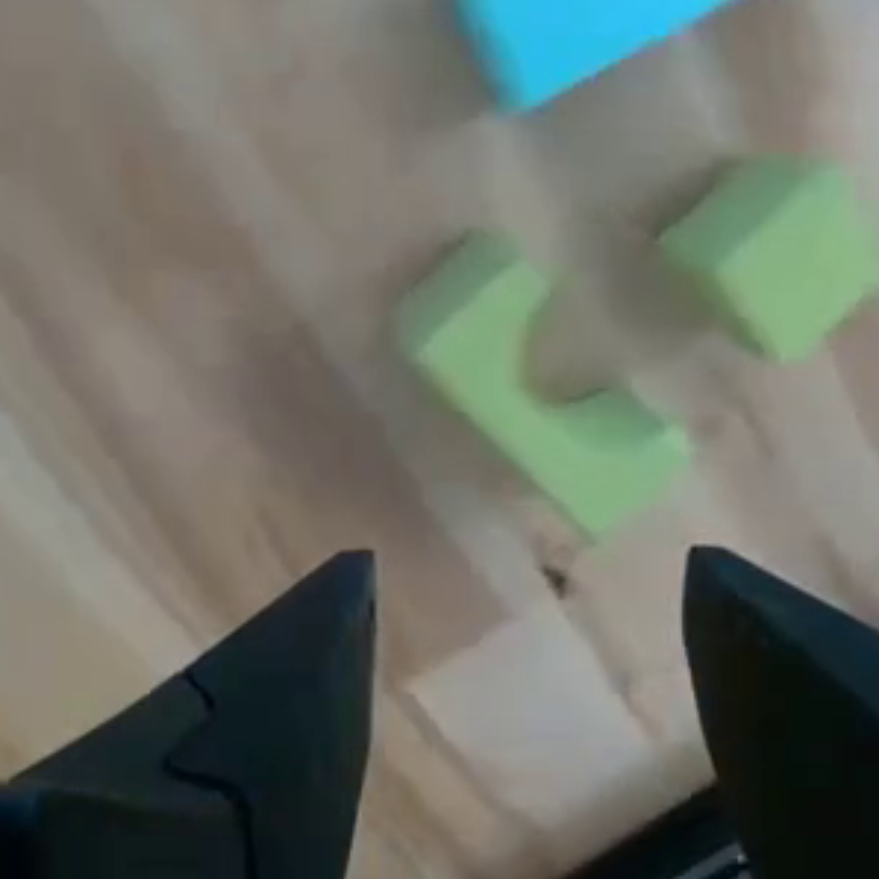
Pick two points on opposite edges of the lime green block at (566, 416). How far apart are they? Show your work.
Actual span ≈ 6.7 cm
Edge pixels: (435, 273), (646, 503)
Apparent span = √((646 - 435)² + (503 - 273)²) = 312 px
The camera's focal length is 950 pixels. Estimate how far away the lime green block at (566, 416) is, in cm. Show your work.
Depth = focal length · actual span / apparent span = 950 · 6.7 / 312 = 20.4 cm
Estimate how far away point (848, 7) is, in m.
0.208
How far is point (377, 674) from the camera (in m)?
0.244
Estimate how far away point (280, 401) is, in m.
0.212
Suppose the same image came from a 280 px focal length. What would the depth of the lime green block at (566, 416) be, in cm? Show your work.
Depth = focal length · actual span / apparent span = 280 · 6.7 / 312 = 6.0 cm
